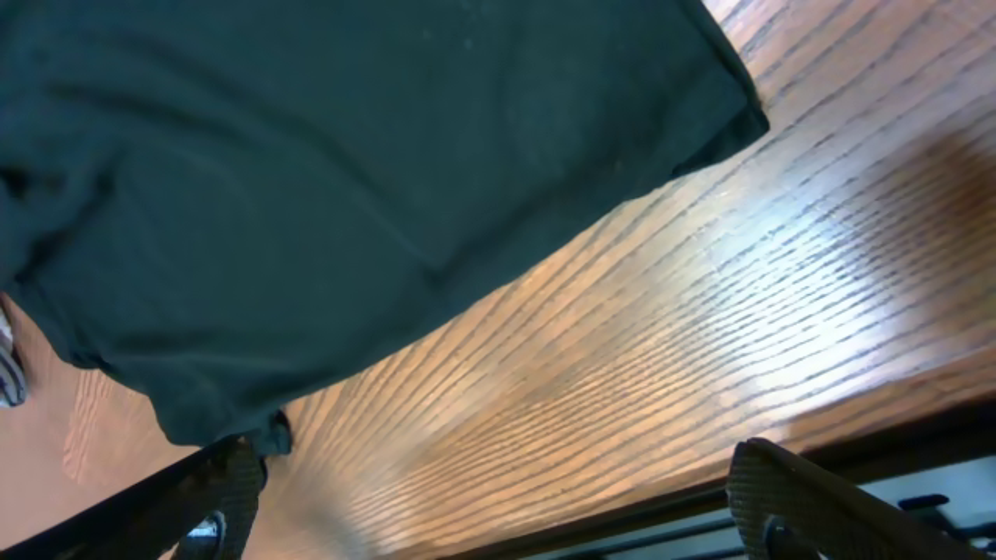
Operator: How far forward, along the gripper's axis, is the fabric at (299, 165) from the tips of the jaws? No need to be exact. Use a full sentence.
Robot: Depth-wise, along the approach, the fabric at (299, 165) lies in front of the fingers by 19 centimeters.
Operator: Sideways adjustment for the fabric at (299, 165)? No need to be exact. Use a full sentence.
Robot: The arm's lateral step to align the jaws with the fabric at (299, 165) is 10 centimeters left.
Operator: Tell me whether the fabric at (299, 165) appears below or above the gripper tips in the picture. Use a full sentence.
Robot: The fabric at (299, 165) appears above the gripper tips in the picture.
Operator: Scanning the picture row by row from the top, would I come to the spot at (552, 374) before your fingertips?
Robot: Yes.
